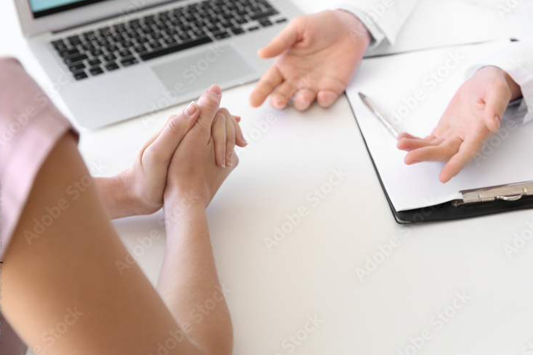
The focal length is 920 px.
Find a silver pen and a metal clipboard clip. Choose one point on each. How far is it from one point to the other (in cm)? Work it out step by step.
Silver pen: at (379, 115), depth: about 98.6 cm
Metal clipboard clip: at (505, 193), depth: about 88.0 cm
Gap in the image plane: about 13.8 cm
Depth gap = 98.6 - 88.0 = 10.6 cm
Straight-line distance = sqrt(gap in the image plane^2 + depth gap^2) = sqrt(13.8^2 + 10.6^2) = 17.4 cm
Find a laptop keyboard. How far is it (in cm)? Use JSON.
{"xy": [164, 34], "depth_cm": 113.1}
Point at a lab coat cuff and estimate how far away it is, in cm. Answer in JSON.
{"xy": [526, 83], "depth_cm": 98.6}
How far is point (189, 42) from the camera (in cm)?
111.6
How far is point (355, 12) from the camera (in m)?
1.120
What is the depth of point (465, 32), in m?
1.133
